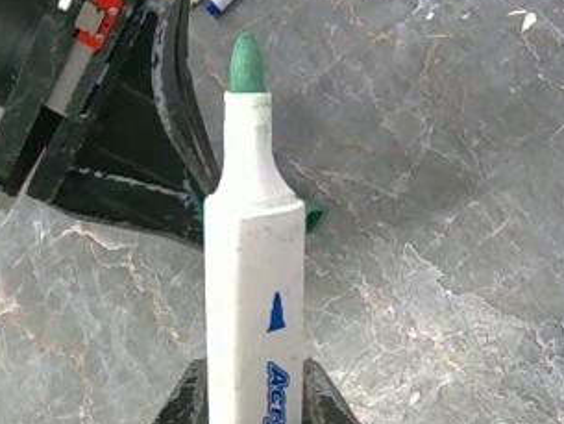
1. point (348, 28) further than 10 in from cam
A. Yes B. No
A.
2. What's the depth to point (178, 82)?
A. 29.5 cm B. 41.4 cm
A.
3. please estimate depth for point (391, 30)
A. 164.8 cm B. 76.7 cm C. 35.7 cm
C.
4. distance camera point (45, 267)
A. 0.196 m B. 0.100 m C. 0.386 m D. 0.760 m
C.
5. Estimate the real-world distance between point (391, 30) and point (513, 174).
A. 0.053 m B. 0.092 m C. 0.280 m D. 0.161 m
B.
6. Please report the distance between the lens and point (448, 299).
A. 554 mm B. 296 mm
B.
